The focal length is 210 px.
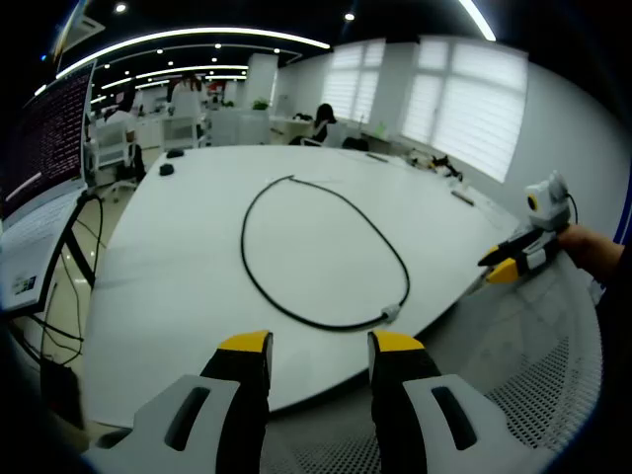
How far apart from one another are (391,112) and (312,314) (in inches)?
117.69

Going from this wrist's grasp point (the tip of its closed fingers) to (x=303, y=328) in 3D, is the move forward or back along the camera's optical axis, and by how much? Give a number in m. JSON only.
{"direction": "forward", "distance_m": 0.140}

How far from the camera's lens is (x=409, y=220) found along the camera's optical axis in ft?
1.927

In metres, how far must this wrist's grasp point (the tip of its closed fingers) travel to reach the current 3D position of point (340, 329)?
0.160

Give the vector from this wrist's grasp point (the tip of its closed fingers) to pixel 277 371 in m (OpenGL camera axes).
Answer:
(-0.050, -0.091, -0.083)

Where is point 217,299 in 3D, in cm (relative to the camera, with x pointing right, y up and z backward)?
(-14.3, -8.5, -26.1)

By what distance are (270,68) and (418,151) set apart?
14.058ft

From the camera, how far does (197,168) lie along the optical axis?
0.656m

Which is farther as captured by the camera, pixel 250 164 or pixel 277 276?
pixel 250 164

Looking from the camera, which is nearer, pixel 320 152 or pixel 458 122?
pixel 320 152

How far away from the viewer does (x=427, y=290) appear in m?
0.350

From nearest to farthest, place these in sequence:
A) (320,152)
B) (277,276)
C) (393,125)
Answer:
(277,276), (320,152), (393,125)

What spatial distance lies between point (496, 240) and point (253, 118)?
5.227 ft

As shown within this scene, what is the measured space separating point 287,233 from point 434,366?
37.8cm

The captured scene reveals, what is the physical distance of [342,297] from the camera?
31.0 cm

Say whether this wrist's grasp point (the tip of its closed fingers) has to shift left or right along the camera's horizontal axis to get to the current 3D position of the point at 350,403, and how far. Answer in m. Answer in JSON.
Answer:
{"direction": "right", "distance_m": 0.031}

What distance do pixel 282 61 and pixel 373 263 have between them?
20.629ft

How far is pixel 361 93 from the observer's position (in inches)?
106.76

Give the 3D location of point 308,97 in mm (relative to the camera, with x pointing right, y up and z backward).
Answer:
(-231, 3041, -3731)

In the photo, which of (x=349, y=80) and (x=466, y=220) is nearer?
(x=466, y=220)

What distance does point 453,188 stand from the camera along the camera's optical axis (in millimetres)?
1220

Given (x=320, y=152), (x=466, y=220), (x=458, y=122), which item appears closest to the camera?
(x=466, y=220)

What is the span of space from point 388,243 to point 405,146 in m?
2.111

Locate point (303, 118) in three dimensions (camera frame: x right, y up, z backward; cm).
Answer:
(-25.8, 197.5, -302.5)

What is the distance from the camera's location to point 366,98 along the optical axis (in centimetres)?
266.0

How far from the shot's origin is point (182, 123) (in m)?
1.588

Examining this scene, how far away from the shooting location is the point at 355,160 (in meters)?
1.120
